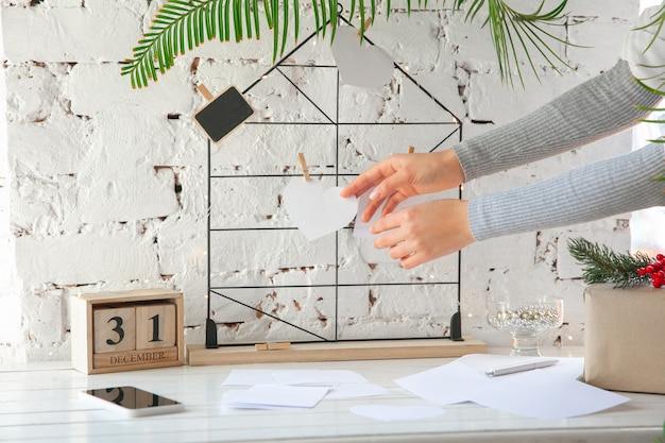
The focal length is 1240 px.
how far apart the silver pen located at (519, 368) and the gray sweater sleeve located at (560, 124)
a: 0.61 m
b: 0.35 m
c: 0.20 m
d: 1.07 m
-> b
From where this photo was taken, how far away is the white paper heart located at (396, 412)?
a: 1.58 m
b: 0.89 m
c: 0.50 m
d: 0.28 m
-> a
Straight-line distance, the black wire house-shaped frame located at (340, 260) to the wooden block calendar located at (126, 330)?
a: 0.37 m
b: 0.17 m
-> a
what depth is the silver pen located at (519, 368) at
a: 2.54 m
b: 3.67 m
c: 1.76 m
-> c
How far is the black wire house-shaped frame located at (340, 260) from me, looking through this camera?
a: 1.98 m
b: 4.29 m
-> a
